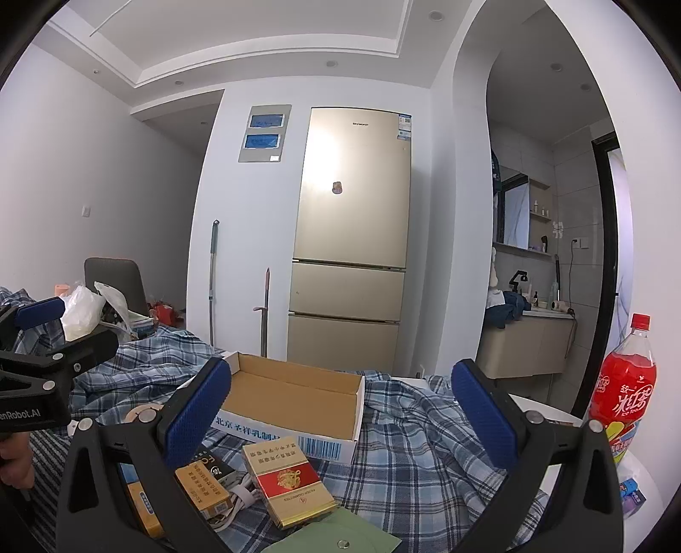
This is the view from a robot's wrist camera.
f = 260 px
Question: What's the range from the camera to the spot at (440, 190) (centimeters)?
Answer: ~149.3cm

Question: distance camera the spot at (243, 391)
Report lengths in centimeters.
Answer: ~39.2cm

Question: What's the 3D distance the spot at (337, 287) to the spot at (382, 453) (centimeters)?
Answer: ~95.7cm

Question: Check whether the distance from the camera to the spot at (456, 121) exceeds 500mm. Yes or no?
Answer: Yes

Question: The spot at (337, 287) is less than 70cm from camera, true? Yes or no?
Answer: No

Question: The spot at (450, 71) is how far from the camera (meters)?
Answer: ~1.139m

